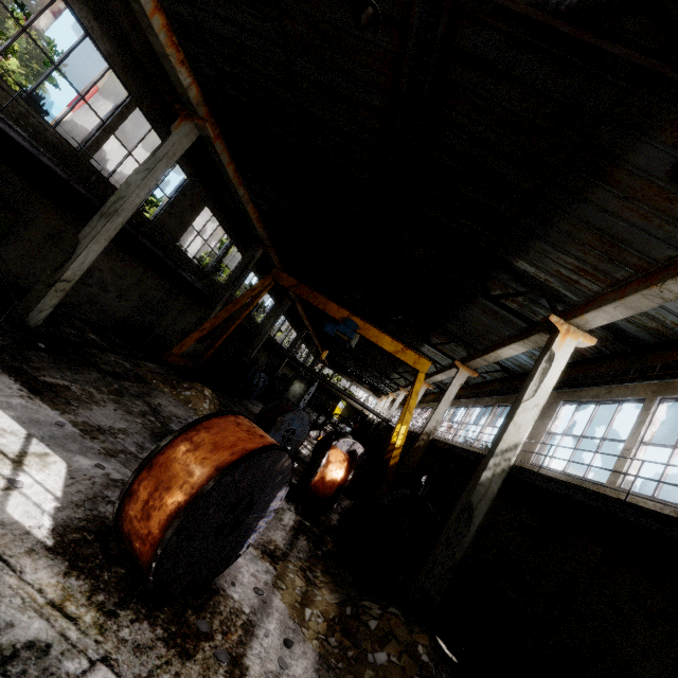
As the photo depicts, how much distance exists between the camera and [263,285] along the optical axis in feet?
56.2

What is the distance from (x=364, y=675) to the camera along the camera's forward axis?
468 cm

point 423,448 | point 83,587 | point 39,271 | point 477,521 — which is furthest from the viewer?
point 423,448

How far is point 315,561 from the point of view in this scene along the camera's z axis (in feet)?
22.9

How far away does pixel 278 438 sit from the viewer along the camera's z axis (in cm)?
1170

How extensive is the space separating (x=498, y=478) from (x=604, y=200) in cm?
651

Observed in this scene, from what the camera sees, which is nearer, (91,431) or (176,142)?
(91,431)

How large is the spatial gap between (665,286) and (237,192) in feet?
44.7

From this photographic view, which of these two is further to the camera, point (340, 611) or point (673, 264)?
point (673, 264)

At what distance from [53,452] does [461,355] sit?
783 inches

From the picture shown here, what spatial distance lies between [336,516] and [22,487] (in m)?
8.41

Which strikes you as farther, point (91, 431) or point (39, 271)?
point (39, 271)

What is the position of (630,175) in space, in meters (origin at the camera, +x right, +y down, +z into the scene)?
(5.58, -3.13, 6.48)

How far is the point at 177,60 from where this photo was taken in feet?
28.9

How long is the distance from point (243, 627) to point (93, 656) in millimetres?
1821

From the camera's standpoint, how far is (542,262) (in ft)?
32.4

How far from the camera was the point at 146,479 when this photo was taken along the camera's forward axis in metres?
3.76

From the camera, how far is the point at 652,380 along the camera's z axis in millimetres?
9133

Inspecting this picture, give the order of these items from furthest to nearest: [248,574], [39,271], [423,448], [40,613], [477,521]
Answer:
[423,448] → [39,271] → [477,521] → [248,574] → [40,613]

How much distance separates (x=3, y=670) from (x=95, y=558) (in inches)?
54.8

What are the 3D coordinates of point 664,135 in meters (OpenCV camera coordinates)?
(5.42, -3.40, 5.64)

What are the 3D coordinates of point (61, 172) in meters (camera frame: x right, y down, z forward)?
(-6.92, -4.17, 8.47)

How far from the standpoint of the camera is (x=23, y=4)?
1440 cm
